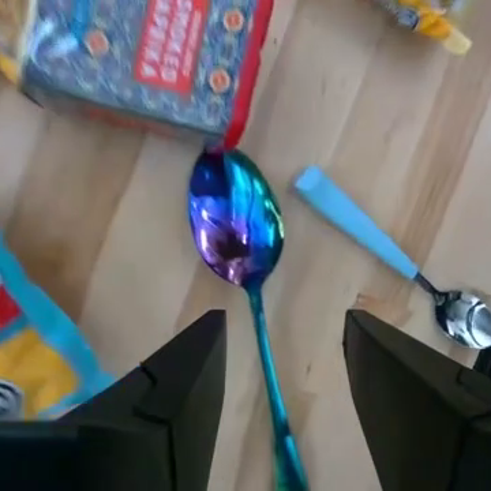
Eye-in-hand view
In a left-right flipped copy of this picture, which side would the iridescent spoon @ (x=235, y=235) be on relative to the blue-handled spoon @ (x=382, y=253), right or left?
right
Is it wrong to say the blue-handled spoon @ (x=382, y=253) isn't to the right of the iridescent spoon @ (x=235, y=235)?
yes
